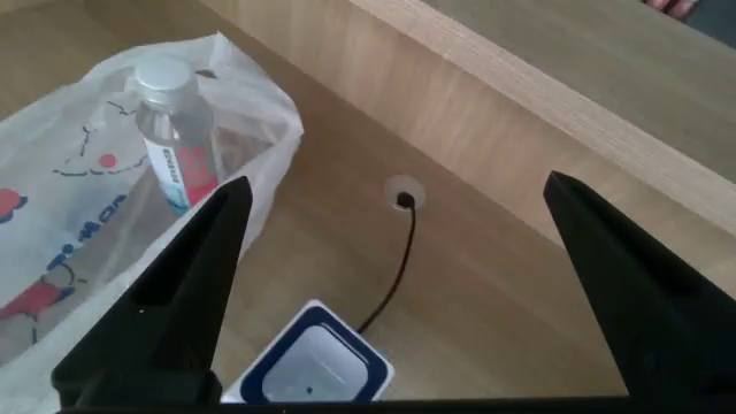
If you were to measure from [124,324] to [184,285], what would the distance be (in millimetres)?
13

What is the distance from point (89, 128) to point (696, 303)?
0.413m

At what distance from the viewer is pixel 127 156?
360 millimetres

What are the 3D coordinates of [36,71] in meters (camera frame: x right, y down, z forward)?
(-0.434, -0.177, 0.488)

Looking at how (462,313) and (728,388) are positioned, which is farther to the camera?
(462,313)

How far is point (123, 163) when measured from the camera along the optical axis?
14.14 inches

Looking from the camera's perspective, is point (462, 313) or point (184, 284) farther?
point (462, 313)

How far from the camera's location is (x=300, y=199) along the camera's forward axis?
0.454m

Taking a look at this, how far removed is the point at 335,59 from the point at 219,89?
0.207m

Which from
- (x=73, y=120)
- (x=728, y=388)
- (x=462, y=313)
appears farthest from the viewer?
(x=462, y=313)

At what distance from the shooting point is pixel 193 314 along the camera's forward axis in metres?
0.079

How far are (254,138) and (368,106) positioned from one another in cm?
22.4

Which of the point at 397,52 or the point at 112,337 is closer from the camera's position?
the point at 112,337

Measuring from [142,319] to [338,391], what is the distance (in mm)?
251

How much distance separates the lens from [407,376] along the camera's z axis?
0.364m

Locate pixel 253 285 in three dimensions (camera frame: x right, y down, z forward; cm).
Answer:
(-11.5, 8.2, 38.3)

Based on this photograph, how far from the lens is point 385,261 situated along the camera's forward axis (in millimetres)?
431

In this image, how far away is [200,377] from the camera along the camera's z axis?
0.062 m

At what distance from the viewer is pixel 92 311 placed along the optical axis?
24.5 cm

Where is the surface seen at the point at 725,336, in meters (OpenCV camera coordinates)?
(0.064, 0.023, 0.066)

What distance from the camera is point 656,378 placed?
7.4 cm

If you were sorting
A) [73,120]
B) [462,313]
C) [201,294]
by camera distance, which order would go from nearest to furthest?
[201,294], [73,120], [462,313]

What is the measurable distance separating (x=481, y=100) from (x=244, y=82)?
10.54 inches
